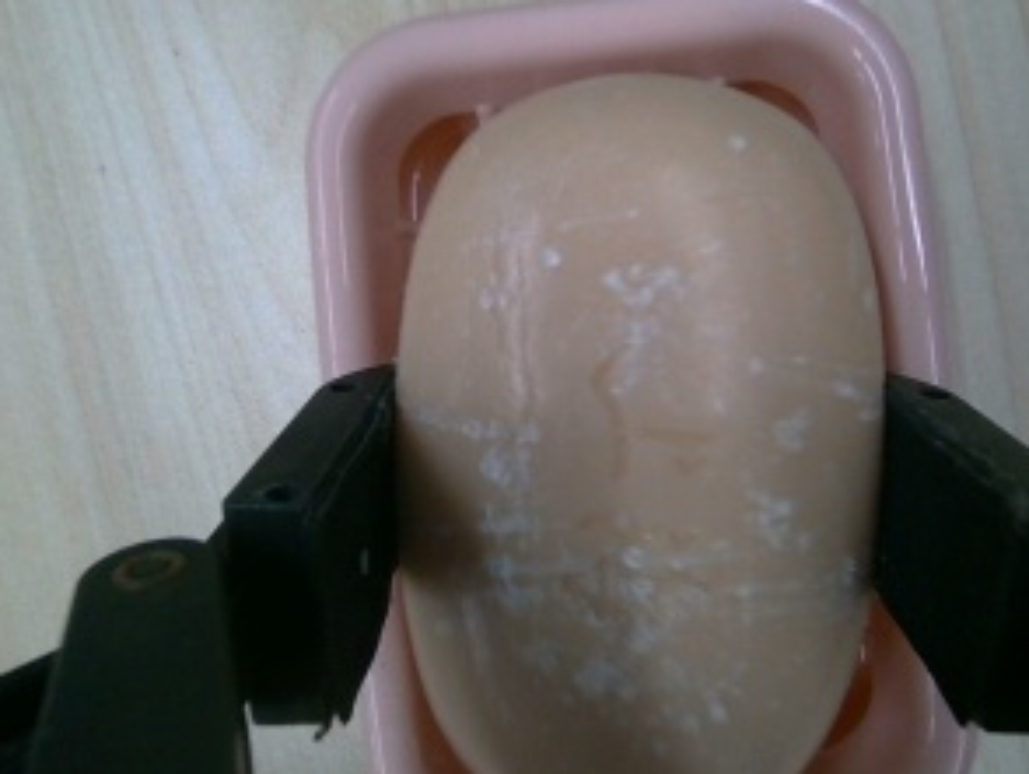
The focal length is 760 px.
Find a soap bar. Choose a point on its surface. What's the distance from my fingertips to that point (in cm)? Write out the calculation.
Where the fingertips would meet: pixel (611, 419), depth ~ 11.2 cm
Soap bar: pixel (642, 334), depth ~ 6.8 cm
Forward = object depth - fingertip depth = 6.8 - 11.2 = -4.4 cm
Right of the fingertips ~ -0.1 cm
Down from the fingertips ~ -1.1 cm
Total distance = sqrt(forward**2 + right**2 + down**2) = sqrt((-4.4)**2 + (-0.1)**2 + (-1.1)**2) = 4.5 cm
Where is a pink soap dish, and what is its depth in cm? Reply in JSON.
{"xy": [771, 36], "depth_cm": 10.0}
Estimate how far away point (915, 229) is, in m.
0.099
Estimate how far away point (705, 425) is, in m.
0.068
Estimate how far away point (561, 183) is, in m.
0.073
